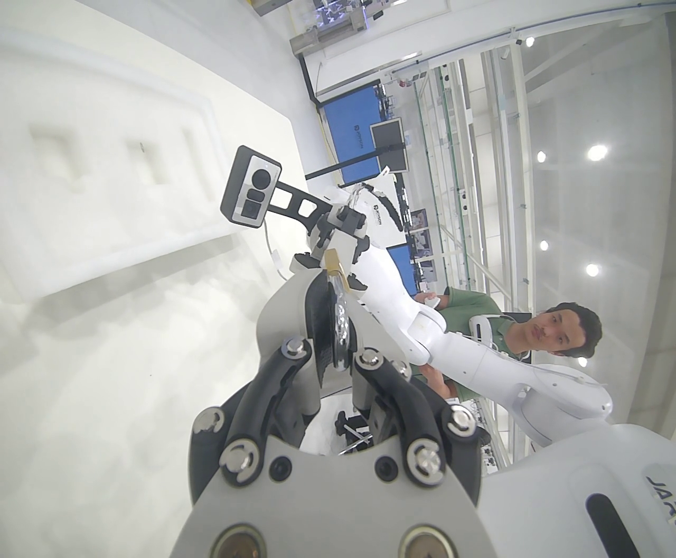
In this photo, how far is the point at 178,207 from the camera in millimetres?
304

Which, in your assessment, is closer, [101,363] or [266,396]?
[266,396]

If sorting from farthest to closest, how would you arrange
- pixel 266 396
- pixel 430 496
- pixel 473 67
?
pixel 473 67 → pixel 266 396 → pixel 430 496

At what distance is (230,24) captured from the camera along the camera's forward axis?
67.96 inches

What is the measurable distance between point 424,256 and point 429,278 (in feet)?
1.592

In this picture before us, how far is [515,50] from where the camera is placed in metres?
2.888

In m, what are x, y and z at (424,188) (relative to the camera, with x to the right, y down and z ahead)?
(1.717, -1.912, 4.683)

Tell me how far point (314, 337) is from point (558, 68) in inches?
187.67

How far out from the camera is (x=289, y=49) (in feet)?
9.033

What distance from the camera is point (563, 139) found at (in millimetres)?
3041

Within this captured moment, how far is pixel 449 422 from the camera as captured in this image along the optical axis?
69 mm

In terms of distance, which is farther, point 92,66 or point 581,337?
point 581,337

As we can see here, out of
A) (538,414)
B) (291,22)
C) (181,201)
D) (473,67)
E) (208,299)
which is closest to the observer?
(181,201)

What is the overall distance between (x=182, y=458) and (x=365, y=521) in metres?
0.345

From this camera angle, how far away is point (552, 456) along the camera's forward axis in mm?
278

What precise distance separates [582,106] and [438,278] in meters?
3.302

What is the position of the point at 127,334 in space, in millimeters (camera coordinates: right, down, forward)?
(-218, 46, 258)

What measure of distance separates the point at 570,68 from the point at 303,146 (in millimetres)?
3336

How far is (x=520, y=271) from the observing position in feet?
13.943

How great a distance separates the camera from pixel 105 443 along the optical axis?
22.0 centimetres

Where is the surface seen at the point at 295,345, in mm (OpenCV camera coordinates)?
(-14, 20, 90)

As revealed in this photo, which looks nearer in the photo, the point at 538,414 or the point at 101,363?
the point at 101,363

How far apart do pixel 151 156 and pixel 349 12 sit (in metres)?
3.621
